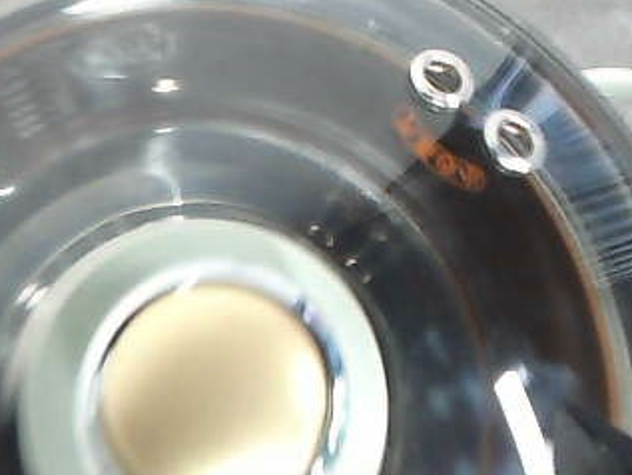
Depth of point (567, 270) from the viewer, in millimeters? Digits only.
239
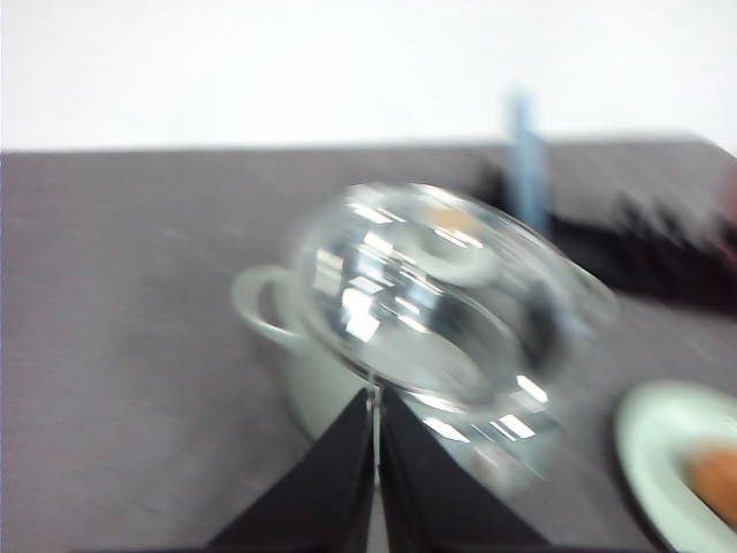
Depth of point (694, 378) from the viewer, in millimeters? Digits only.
577
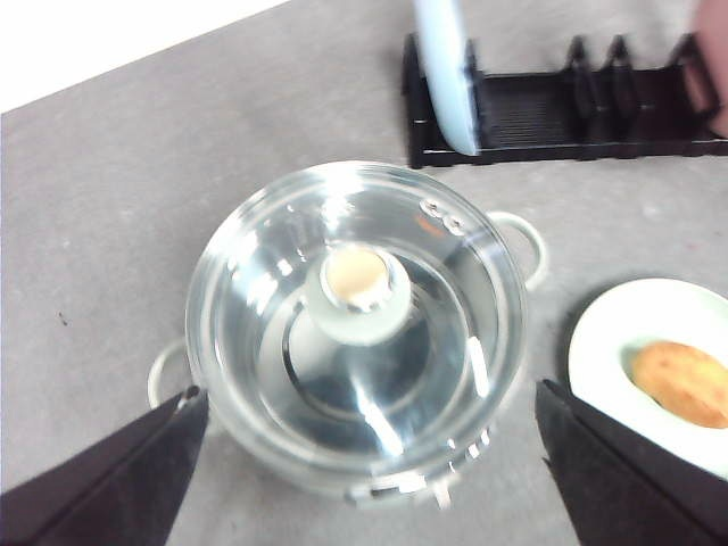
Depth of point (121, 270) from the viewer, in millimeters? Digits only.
537
